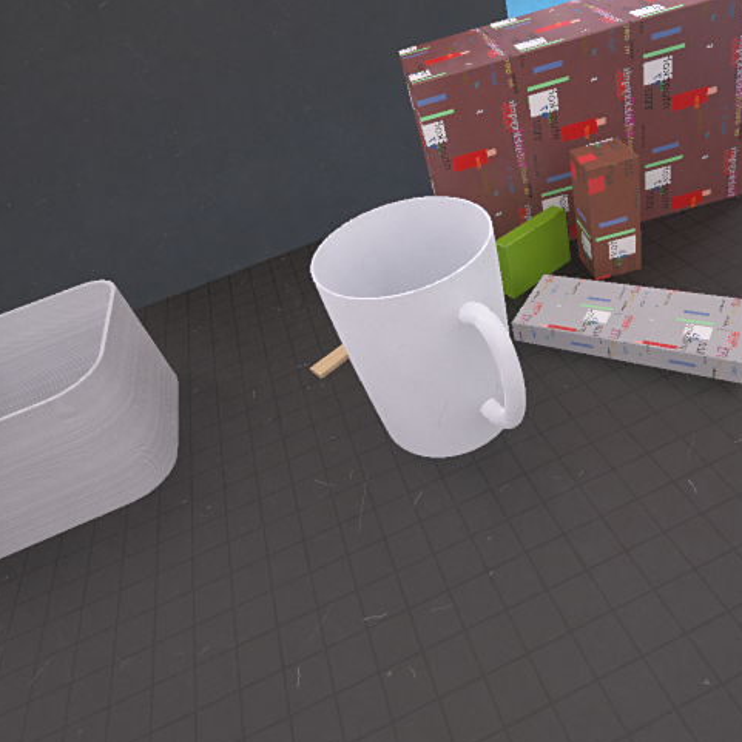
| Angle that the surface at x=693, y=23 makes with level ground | 90° |
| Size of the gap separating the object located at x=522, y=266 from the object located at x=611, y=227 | 0.7 centimeters |
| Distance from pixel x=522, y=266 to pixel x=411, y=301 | 17.8 centimeters |
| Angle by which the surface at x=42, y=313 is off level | 90° |
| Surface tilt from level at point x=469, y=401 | 86° |
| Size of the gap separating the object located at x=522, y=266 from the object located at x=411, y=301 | 6.2 centimeters |
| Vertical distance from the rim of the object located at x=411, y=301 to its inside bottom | 11.3 centimeters |
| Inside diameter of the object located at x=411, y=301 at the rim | 8.9 centimeters |
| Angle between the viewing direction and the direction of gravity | 51° |
